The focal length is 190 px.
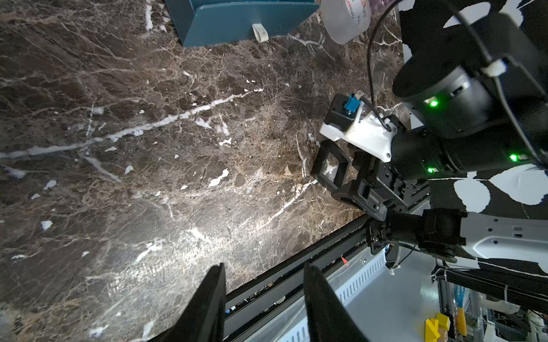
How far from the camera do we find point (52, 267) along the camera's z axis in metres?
0.159

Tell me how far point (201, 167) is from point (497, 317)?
1.510 meters

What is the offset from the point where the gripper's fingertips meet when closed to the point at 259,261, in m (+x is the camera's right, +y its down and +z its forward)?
(-0.013, 0.076, 0.176)

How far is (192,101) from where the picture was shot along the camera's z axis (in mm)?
228

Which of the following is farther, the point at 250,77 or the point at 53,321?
the point at 250,77

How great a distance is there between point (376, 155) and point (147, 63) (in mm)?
275

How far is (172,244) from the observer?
210 millimetres

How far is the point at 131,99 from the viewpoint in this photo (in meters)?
0.194

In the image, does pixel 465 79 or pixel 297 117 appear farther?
pixel 297 117

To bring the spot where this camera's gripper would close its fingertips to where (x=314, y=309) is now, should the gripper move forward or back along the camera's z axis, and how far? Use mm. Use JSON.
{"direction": "back", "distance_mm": 18}

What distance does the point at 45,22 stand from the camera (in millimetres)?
162

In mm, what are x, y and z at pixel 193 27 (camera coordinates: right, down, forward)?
(-76, -131, 193)

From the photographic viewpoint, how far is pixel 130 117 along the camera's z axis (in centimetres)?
19.3

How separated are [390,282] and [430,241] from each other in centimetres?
16.3

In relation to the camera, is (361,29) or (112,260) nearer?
(112,260)

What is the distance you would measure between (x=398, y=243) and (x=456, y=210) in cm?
14.0

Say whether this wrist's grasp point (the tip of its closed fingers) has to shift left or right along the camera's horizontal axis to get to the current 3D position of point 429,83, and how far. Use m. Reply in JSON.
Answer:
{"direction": "right", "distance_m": 0.120}

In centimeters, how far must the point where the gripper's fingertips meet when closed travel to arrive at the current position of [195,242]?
15.8

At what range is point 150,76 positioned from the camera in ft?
0.671

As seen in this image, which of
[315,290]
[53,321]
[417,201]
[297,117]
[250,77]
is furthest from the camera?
[417,201]

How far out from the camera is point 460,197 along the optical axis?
23.72 inches

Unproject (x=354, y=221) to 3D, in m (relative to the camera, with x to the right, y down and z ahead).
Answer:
(0.182, 0.110, 0.410)

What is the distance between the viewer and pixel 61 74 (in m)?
0.166

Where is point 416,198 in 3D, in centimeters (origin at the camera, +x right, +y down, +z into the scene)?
(46.2, 9.6, 59.9)

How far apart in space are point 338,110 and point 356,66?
0.907 feet

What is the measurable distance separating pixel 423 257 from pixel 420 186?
209mm

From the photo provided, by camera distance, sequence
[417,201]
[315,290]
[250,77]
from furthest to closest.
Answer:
[417,201], [250,77], [315,290]
